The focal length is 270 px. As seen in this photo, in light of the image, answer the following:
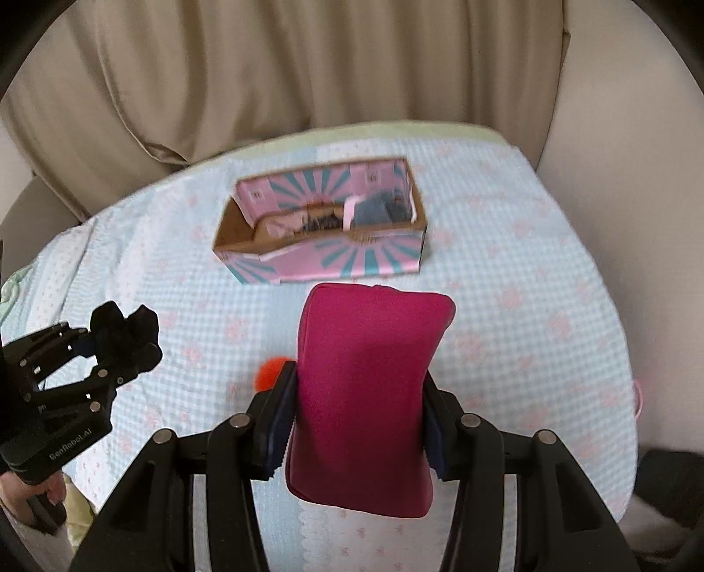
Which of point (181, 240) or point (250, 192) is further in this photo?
point (181, 240)

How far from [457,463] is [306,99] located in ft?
3.05

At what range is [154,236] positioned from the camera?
569 millimetres

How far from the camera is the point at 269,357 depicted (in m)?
0.39

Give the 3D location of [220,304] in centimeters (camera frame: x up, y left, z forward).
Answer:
(-0.6, 23.4, 44.0)

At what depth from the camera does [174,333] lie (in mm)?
422

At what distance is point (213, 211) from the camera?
56.3cm

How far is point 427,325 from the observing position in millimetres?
99

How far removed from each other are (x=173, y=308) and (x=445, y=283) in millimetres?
501

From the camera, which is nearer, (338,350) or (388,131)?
(338,350)

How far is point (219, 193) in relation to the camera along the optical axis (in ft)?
1.94

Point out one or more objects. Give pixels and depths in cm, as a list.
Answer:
- tabletop [549, 282]: 37.1 cm

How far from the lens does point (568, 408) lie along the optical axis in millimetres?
272

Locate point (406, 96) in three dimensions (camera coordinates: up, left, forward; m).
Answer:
(0.625, -0.163, 0.635)

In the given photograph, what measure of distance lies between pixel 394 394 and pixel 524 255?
1.431 feet

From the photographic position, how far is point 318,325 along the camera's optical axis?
104mm

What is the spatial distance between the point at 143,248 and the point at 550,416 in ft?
3.07

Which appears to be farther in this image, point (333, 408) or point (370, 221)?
point (370, 221)
